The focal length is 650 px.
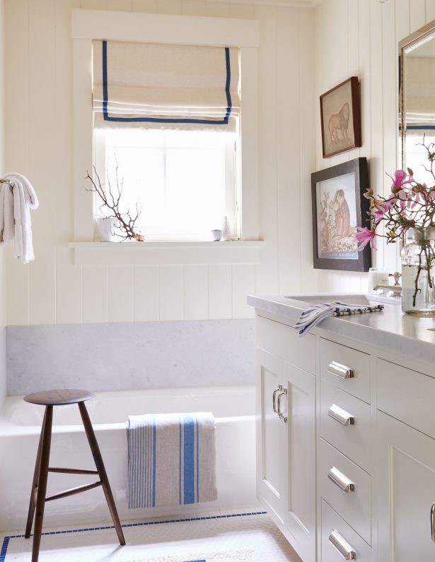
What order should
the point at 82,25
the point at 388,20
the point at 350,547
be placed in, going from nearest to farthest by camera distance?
the point at 350,547
the point at 388,20
the point at 82,25

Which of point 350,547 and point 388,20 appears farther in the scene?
point 388,20

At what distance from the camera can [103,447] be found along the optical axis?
2731 mm

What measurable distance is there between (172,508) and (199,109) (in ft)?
6.49

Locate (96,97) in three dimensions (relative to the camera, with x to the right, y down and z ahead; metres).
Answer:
(-0.61, -0.93, 3.27)

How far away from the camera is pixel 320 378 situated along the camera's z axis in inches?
75.0

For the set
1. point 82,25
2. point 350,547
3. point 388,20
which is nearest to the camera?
point 350,547

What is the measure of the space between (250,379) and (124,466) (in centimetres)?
98

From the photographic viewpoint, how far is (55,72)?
3261 millimetres

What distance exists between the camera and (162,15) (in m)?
3.32

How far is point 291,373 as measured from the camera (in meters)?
2.17

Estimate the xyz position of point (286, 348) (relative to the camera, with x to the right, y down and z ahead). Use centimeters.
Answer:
(24, 23, 223)

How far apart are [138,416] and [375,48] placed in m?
1.92

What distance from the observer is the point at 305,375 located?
2.03m

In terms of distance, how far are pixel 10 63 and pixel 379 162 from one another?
1.87 m

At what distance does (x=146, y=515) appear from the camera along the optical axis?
278 centimetres

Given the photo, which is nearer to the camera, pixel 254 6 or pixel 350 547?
pixel 350 547

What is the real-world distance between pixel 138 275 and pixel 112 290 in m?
0.15

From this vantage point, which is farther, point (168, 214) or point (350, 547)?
point (168, 214)

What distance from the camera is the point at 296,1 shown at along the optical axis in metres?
3.43

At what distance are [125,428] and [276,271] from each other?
1.25 meters

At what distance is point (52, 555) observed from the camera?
246 cm

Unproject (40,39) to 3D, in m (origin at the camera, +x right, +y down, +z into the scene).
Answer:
(-0.89, -1.22, 3.24)
